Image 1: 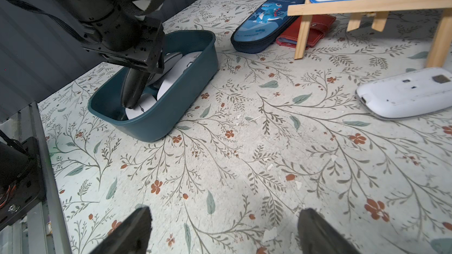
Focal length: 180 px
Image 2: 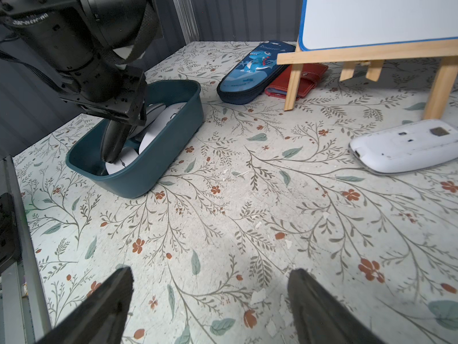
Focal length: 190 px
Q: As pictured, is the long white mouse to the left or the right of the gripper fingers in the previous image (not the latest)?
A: left
